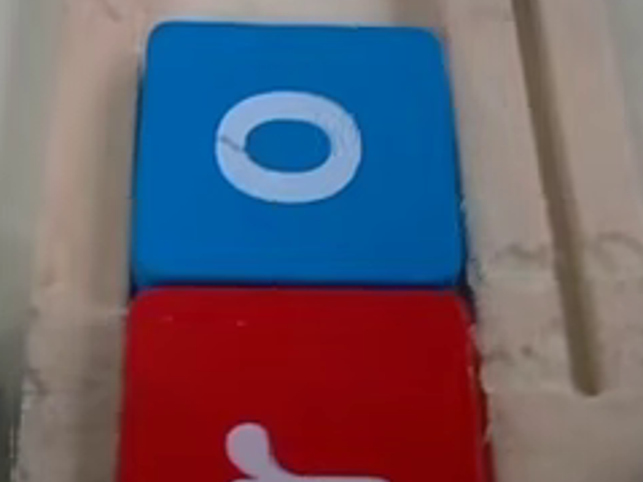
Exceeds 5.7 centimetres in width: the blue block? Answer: Nope
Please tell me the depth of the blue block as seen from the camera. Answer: 10.3 centimetres
